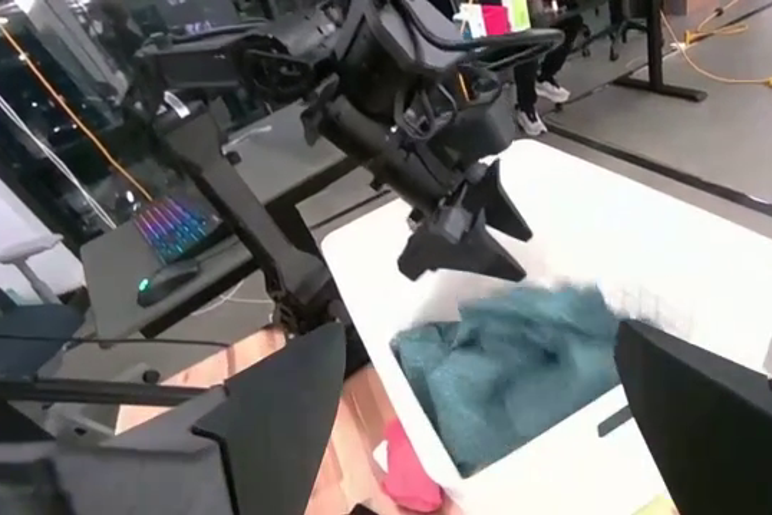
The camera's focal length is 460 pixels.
left/right + up/down from the tool axis to the teal cloth at pixel (514, 360)

6.9 centimeters right and 23.1 centimeters down, then it's aligned.

Along the approach direction, how far is the teal cloth at pixel (514, 360) past the fingertips?

Around 34.6 centimeters forward.

